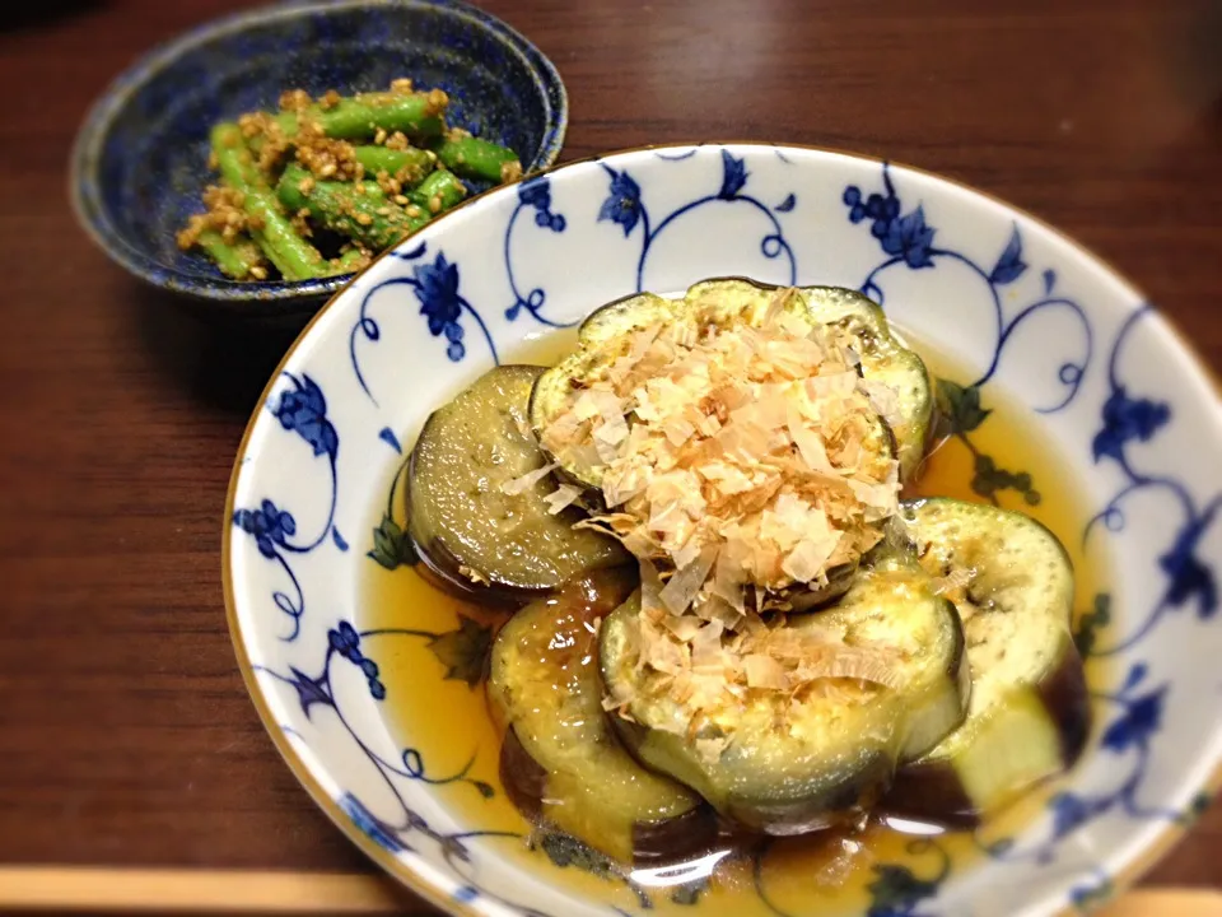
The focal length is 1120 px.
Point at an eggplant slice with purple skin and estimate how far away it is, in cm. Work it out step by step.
Location: (815, 730)
Endpoints: (642, 760), (965, 661)
Apparent size = sqrt((965 - 642)**2 + (760 - 661)**2) = 338 px
Real size ~ 5.6 cm
Depth = focal length * real size / apparent size = 1120 * 5.6 / 338 = 18.6 cm
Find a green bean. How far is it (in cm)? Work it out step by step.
Location: (374, 115)
Endpoints: (278, 121), (444, 110)
Apparent size = sqrt((444 - 278)**2 + (121 - 110)**2) = 166 px
Real size ~ 4.4 cm
Depth = focal length * real size / apparent size = 1120 * 4.4 / 166 = 29.7 cm
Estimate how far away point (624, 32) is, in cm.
32.9
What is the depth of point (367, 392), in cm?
24.0
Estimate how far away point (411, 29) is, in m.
0.313
